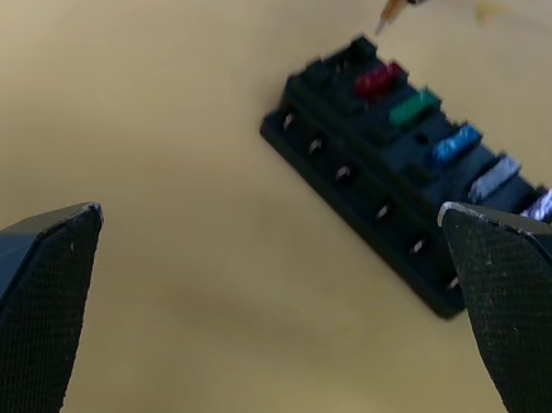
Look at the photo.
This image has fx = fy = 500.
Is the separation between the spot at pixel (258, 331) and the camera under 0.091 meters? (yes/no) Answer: no
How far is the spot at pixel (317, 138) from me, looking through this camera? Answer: The depth is 17.0 centimeters.
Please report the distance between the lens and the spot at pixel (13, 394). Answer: The depth is 6.2 centimeters.
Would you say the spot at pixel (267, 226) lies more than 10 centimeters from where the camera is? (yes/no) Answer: yes
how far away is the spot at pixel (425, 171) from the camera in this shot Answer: It's 15.4 centimeters away.
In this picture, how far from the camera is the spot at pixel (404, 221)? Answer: Around 16.2 centimeters.
